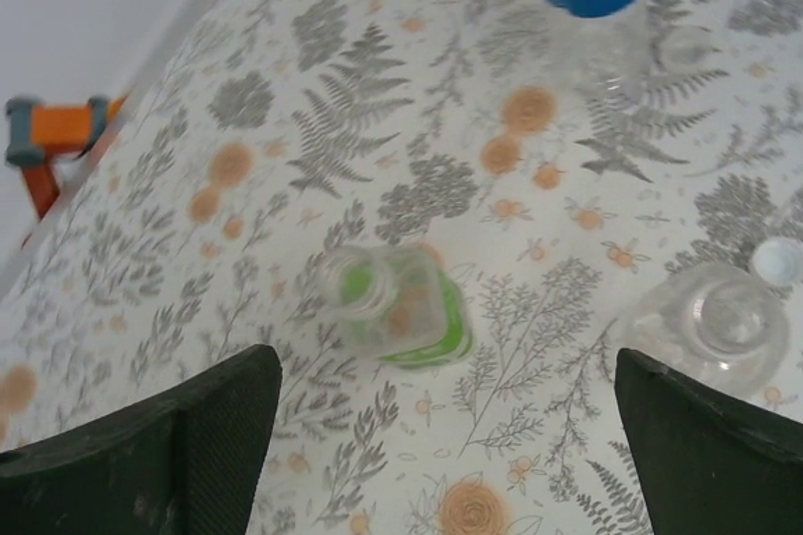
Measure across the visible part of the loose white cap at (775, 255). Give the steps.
Physical span ≈ 3.1 cm
Edge pixels: (762, 242), (799, 279)
Span in pixels = √((799 − 762)² + (279 − 242)²) = 52 px
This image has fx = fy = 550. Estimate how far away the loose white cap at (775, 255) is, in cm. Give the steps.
Depth = focal length × physical span / span in pixels = 550 × 3.1 / 52 = 32.8 cm
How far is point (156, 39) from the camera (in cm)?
53.1
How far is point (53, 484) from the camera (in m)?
0.066
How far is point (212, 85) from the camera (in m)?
0.488
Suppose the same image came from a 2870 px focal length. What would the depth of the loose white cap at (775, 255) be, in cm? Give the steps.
Depth = focal length × physical span / span in pixels = 2870 × 3.1 / 52 = 171.1 cm
